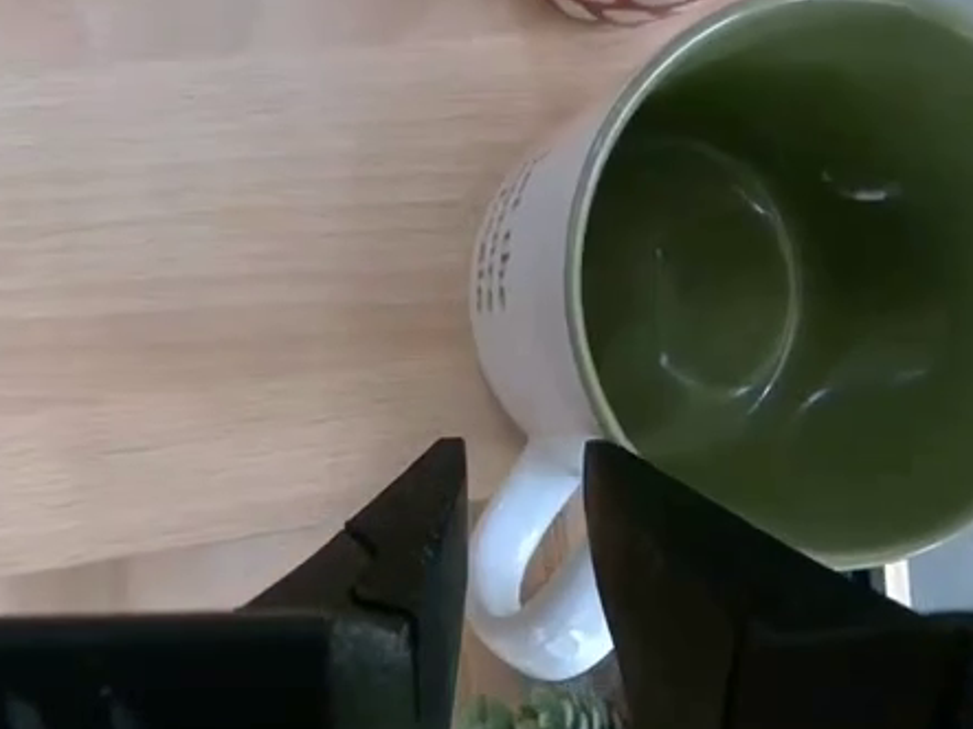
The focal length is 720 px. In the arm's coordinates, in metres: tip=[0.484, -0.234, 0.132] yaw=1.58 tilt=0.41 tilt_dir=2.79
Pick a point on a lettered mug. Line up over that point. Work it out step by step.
Lettered mug: at (791, 279)
Going straight down, the gripper lands at: (464, 421)
Error right in the picture ≈ 0.077 m
Error up in the picture ≈ 0.036 m
Picture right, in the arm's axes = (cos(yaw), sin(yaw)) = (cos(1.58), sin(1.58)) = (-0.009, 1.000)
Picture up, in the arm's axes = (-sin(yaw), cos(yaw)) = (-1.000, -0.009)
Move = error right × picture right + error up × picture up = 0.077 × (-0.009, 1.000) + 0.036 × (-1.000, -0.009) = (-0.037, 0.077) m
Goal = tip + move = (0.484, -0.234) + (-0.037, 0.077) = (0.447, -0.157) m
Length of the move = √((-0.037)² + 0.077²) = 0.085 m
Lined up before the move (within 0.02 m)? 0.085 ≥ 0.02, so no
